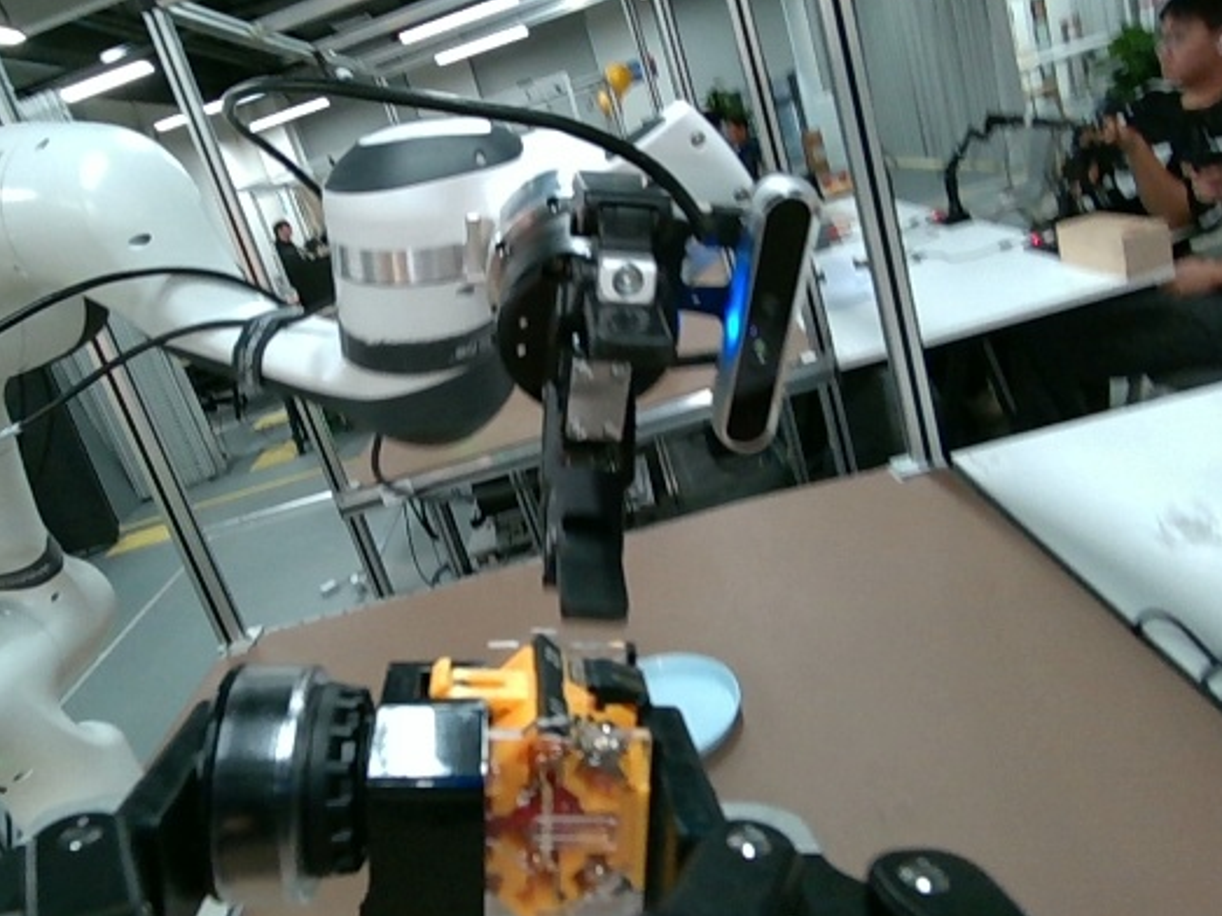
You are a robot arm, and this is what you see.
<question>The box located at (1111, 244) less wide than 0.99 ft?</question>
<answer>yes</answer>
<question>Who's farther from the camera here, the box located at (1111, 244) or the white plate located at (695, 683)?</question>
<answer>the box</answer>
